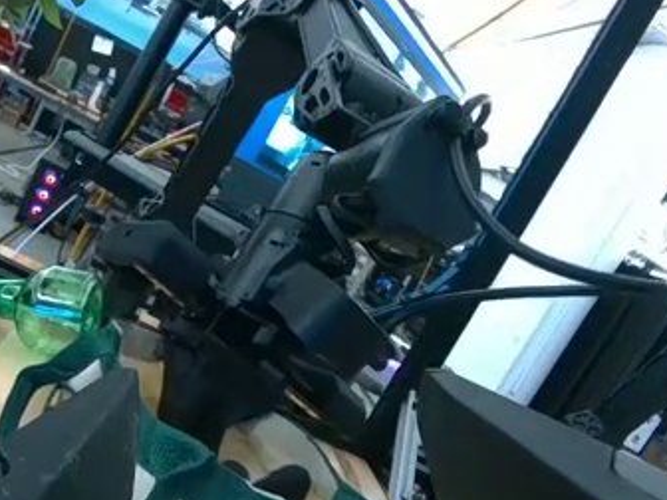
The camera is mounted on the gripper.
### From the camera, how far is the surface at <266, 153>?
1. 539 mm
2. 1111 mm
2.

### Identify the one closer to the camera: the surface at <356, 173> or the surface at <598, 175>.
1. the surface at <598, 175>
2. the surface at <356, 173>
2.

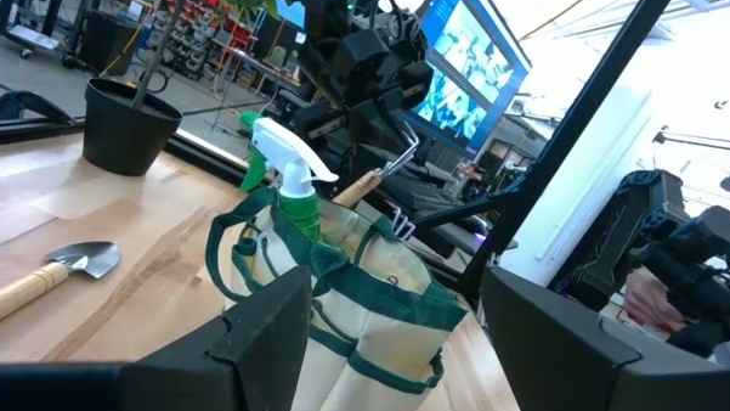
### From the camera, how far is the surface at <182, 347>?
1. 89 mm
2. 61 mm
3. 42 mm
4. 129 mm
2.

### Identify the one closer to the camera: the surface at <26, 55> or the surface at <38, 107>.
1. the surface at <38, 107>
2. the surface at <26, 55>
1.

